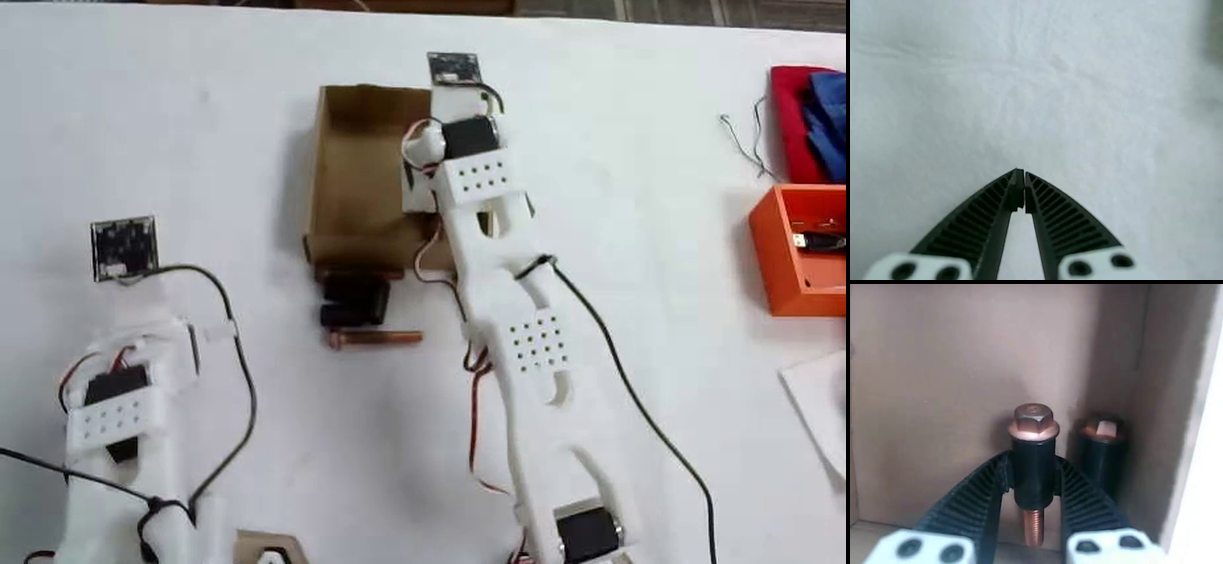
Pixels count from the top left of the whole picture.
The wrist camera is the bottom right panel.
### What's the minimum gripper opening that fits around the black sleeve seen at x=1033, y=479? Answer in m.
0.020 meters.

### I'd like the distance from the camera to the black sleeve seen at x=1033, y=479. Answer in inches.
4.7 inches.

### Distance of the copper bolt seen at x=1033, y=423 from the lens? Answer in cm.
10.8 centimeters.

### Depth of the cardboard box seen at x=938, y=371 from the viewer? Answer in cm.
13.2 centimeters.

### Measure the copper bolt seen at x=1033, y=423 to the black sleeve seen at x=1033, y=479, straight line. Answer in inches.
1.1 inches.

